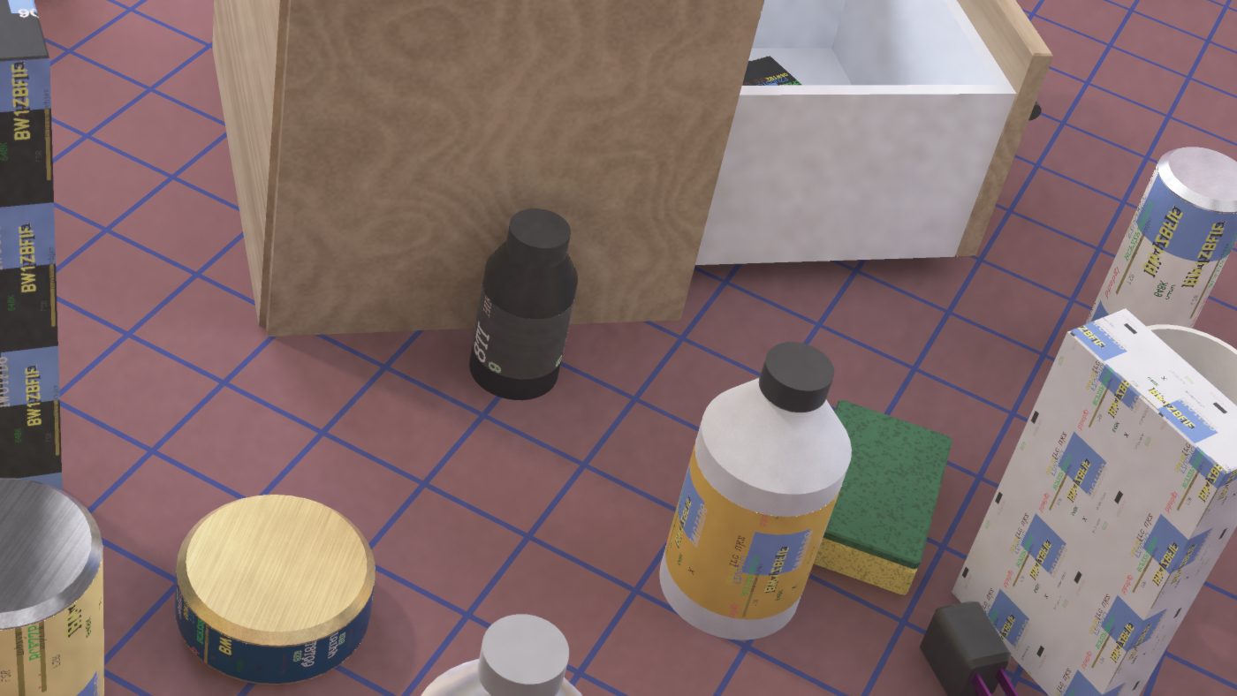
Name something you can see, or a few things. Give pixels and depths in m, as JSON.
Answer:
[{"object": "sponge", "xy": [884, 499], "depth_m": 0.941}, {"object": "bottle", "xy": [757, 498], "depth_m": 0.832}]

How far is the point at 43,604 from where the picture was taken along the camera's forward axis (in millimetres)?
707

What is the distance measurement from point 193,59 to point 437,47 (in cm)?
31.1

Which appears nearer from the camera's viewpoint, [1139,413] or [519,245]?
[1139,413]

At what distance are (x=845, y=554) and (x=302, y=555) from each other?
0.26 meters

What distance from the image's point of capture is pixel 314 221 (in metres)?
0.94

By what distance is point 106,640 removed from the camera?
2.734 feet

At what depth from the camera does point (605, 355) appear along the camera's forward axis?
1021 millimetres

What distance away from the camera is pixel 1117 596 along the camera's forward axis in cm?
84.5

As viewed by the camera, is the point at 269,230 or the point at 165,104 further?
the point at 165,104

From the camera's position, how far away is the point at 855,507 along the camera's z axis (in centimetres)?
93.4

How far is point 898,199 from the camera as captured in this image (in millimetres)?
1066

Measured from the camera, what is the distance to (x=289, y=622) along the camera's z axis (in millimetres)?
813

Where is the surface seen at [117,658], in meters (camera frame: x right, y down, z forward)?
(-0.214, 0.133, 0.828)

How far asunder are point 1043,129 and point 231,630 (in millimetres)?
673

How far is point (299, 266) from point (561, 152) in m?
0.14

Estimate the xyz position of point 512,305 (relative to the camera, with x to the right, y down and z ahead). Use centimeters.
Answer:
(-5.2, -2.1, 94.3)

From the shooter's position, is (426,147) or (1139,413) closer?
(1139,413)
